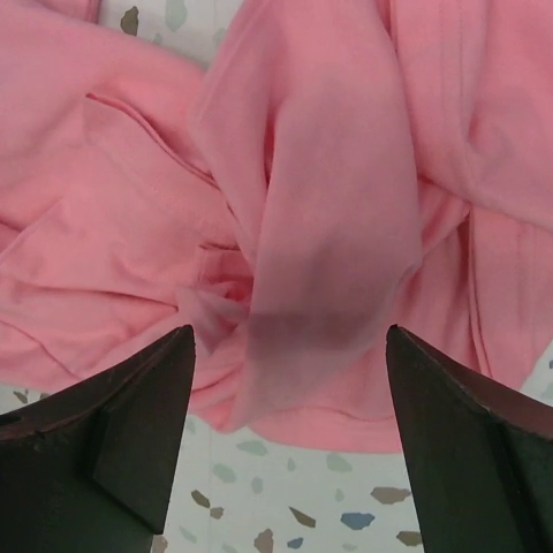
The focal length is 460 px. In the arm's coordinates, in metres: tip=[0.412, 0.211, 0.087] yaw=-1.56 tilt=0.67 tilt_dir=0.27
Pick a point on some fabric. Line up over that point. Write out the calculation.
Fabric: pixel (375, 164)
Where the gripper would land: (303, 315)
Error right in the picture ≈ 0.025 m
Error up in the picture ≈ 0.056 m
Picture right, in the arm's axes = (cos(yaw), sin(yaw)) = (cos(-1.56), sin(-1.56)) = (0.011, -1.000)
Picture up, in the arm's axes = (-sin(yaw), cos(yaw)) = (1.000, 0.011)
Move = error right · picture right + error up · picture up = 0.025 · (0.011, -1.000) + 0.056 · (1.000, 0.011) = (0.056, -0.024) m
Goal = tip + move = (0.412, 0.211) + (0.056, -0.024) = (0.468, 0.187) m
Distance to move = √(0.056² + (-0.024)²) = 0.061 m
Lined up before moving (within 0.02 m)? 0.061 ≥ 0.02, so no
